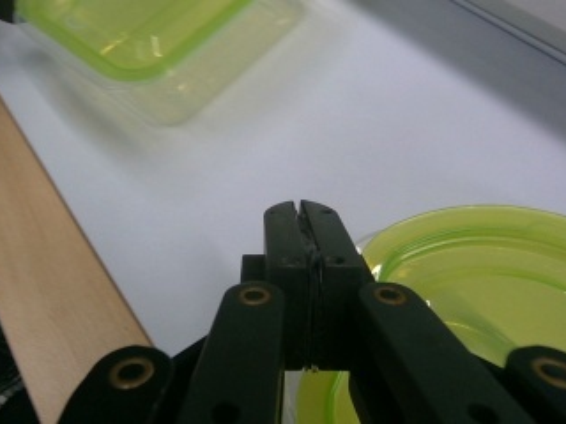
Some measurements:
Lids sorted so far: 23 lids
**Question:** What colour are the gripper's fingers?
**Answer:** The gripper's fingers are black.

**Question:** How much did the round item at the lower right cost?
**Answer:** The photo doesn't show its price, so I can't tell.

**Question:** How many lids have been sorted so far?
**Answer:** 23 lids

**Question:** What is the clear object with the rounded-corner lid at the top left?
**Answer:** It looks like a plastic food container with a lid.

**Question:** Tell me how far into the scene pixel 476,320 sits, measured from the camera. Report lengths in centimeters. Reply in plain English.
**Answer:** Estimated at 15.6 centimeters.

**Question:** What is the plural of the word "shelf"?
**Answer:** Shelves

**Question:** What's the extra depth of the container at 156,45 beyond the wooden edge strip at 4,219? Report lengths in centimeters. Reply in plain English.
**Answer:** Roughly 3.3 centimeters farther from the camera.

